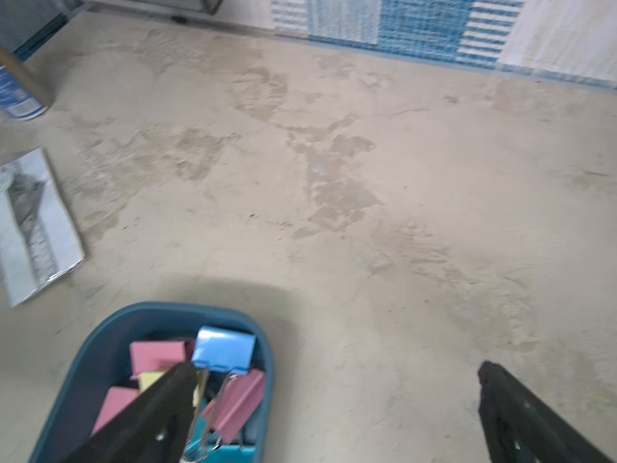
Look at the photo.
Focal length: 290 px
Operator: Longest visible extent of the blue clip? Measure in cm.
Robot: 5.1 cm.
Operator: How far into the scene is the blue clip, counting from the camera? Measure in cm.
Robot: 27.3 cm.
